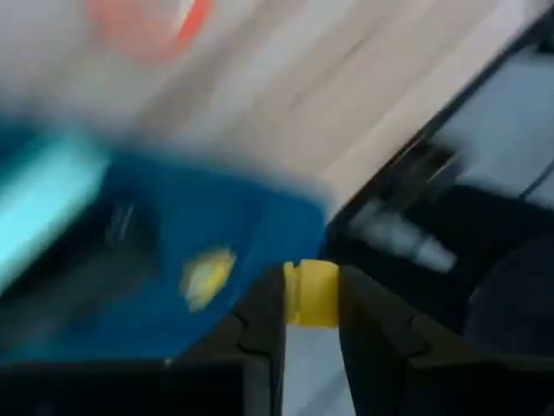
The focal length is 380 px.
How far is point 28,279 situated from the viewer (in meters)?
0.195

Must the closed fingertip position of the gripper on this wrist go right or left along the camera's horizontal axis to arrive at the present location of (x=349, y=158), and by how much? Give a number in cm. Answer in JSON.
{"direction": "right", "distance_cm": 5.5}

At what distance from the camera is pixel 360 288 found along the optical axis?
0.288 ft

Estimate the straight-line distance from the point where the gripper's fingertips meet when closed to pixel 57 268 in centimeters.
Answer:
15.6

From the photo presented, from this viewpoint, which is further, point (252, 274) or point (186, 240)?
point (252, 274)

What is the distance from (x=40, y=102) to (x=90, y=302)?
117 mm

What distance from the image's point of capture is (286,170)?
30.7 centimetres

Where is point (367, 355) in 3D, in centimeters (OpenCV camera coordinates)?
(1.8, 2.9, 7.4)

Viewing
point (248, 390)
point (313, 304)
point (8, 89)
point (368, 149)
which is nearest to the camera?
point (248, 390)

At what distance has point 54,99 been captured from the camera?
213mm

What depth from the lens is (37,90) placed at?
20.7 centimetres

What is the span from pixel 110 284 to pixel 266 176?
0.143 m

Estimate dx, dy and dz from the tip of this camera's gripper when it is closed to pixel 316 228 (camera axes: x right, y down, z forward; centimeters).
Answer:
(1.8, -0.6, 14.9)

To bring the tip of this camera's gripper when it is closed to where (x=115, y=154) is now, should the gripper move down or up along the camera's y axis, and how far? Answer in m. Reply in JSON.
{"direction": "up", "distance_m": 0.055}

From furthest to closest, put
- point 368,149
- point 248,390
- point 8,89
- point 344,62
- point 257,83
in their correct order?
point 368,149 > point 344,62 > point 257,83 > point 8,89 > point 248,390

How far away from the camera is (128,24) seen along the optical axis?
0.710 ft

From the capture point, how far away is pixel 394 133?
348 mm

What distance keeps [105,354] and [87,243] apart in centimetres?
12.8

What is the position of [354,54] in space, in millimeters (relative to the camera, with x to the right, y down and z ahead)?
(62, -121, 297)

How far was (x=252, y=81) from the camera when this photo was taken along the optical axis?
26.5cm

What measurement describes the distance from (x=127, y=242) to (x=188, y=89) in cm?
10.8

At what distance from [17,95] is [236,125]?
0.132m

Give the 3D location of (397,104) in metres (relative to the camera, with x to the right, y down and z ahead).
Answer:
(0.108, -0.093, 0.337)

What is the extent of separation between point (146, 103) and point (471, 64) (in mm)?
307

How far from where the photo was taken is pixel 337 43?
0.285 meters

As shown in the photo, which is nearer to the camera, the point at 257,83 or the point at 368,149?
the point at 257,83

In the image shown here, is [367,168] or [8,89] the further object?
[367,168]
